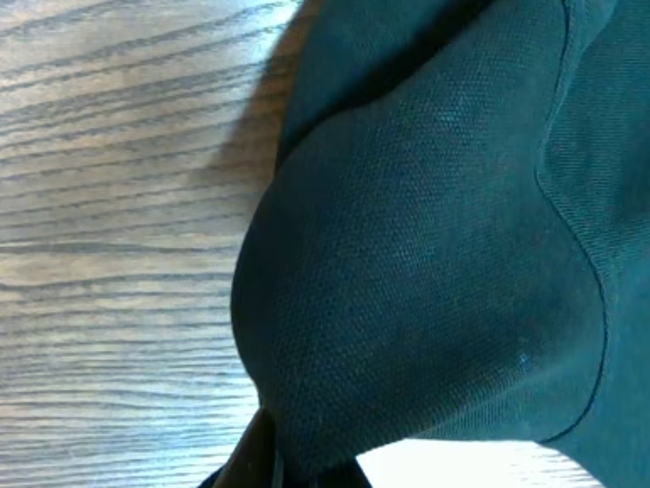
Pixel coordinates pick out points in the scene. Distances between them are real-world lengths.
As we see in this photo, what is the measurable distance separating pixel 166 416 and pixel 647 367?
182mm

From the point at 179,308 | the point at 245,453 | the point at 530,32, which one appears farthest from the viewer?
the point at 179,308

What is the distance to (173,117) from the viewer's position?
0.167 m

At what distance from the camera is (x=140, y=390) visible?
190 mm

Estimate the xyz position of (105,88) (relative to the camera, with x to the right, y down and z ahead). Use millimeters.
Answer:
(-66, -47, 162)

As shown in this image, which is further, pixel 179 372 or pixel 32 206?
pixel 179 372

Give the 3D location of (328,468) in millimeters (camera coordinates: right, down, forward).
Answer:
(0, 29, 70)

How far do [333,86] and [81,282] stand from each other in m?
0.103

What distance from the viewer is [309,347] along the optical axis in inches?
3.44

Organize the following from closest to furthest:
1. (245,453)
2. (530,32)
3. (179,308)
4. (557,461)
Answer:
(245,453) → (530,32) → (179,308) → (557,461)

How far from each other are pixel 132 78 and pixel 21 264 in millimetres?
70

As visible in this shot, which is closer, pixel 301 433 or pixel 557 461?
pixel 301 433

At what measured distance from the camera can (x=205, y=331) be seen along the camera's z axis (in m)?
0.187

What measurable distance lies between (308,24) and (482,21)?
0.051 m

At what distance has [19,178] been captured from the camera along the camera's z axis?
16.6cm

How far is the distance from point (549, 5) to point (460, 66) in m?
0.042

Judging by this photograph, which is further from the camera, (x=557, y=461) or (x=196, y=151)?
(x=557, y=461)

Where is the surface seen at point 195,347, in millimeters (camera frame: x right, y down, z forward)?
(-45, 36, 188)

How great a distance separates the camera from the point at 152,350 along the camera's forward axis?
0.186m

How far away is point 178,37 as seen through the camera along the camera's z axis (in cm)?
16.1

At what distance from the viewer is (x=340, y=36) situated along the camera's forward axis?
0.532 ft

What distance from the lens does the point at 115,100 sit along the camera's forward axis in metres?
0.164

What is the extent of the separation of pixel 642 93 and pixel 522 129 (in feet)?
0.177
